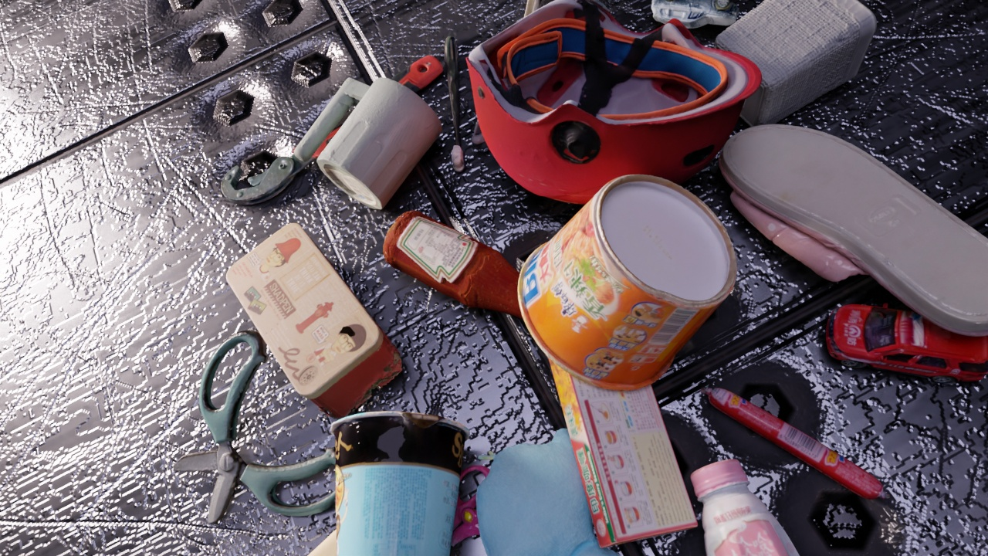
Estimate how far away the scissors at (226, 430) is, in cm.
61.8
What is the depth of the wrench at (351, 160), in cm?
76.4
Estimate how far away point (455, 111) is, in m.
0.749
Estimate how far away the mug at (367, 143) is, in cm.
71.3
